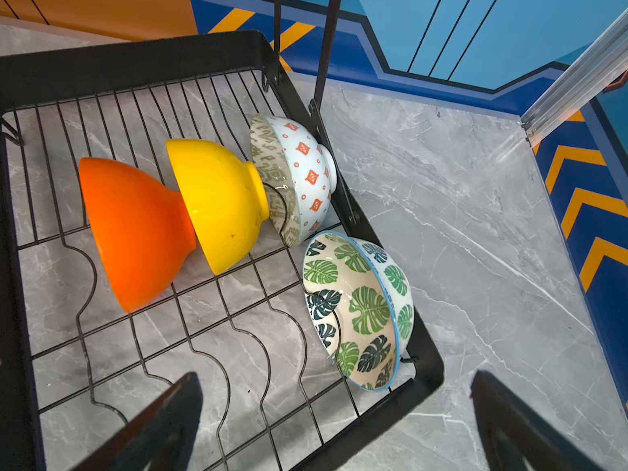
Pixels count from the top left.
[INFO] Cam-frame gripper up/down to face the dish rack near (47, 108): Up.
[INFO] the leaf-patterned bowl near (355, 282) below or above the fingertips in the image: Above.
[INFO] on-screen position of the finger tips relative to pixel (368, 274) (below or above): Below.
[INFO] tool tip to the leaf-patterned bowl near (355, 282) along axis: 16.0 cm.
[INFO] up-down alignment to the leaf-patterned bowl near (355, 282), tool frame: Down: 7.5 cm.
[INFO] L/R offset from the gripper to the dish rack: Left: 33.2 cm.
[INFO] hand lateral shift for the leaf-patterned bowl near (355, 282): Right: 1.6 cm.
